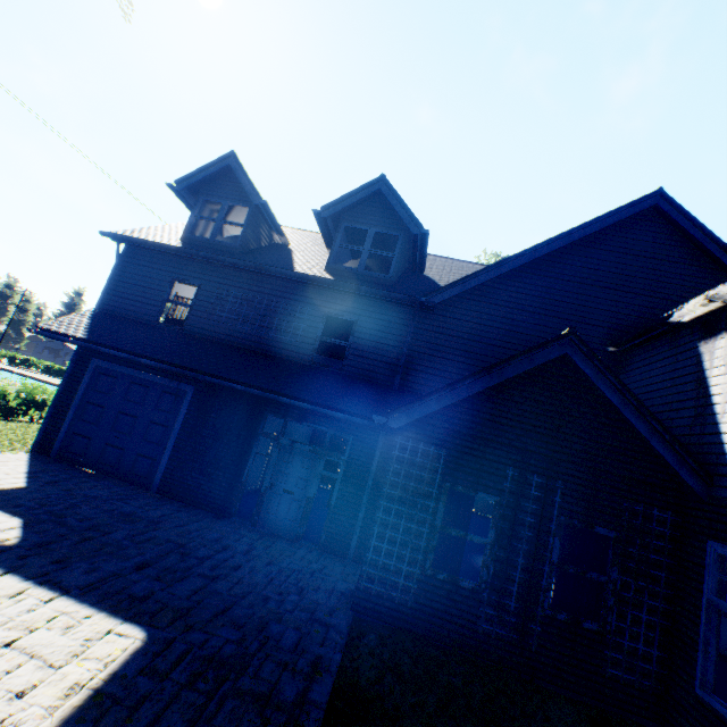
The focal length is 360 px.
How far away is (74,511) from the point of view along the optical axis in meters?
7.19

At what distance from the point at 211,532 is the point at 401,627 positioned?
4563 mm

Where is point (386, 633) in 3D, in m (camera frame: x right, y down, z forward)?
(0.39, 4.51, 6.07)

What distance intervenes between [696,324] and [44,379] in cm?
6102

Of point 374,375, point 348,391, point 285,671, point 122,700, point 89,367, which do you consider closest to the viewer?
point 122,700

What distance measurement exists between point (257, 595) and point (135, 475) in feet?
20.1

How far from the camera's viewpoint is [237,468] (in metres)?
9.70

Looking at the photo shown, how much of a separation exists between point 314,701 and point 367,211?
11181 mm

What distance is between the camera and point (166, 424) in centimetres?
1027

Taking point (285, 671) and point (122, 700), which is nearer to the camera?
point (122, 700)

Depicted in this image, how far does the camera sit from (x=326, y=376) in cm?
971

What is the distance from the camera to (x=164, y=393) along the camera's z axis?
10.5 m

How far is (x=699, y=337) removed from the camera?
6.79 m

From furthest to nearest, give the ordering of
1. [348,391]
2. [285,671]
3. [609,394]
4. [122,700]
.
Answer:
[348,391]
[609,394]
[285,671]
[122,700]

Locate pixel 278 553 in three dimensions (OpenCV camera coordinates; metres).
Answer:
(-1.87, 4.20, 8.03)

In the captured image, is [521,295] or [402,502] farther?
[521,295]

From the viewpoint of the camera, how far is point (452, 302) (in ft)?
33.2

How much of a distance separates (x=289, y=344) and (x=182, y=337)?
3.12 meters

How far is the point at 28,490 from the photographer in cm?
761

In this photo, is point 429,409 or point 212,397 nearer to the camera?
point 429,409

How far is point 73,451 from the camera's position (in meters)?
10.4

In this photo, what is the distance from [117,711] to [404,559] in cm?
435

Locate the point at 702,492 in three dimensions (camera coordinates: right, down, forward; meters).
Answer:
(5.38, 2.05, 5.77)
